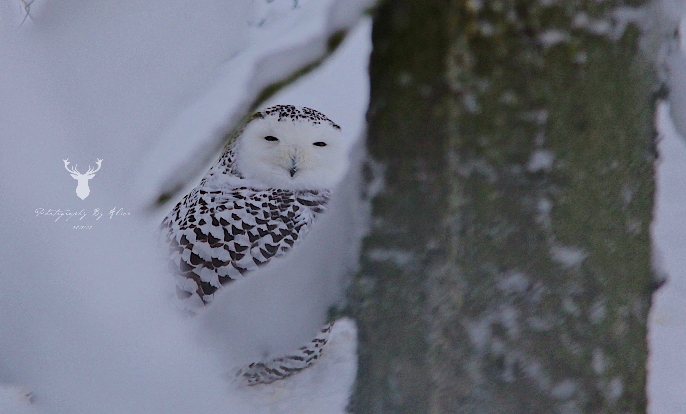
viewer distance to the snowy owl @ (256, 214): 1.08 m
